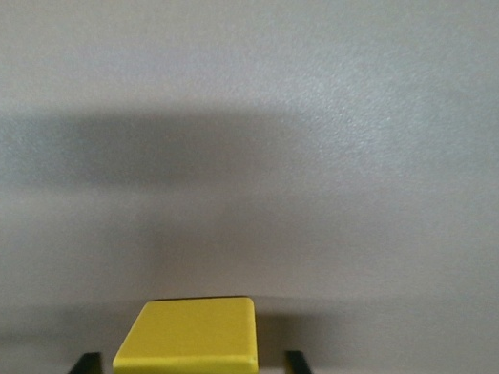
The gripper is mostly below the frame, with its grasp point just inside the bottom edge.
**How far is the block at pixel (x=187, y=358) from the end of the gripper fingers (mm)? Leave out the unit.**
44

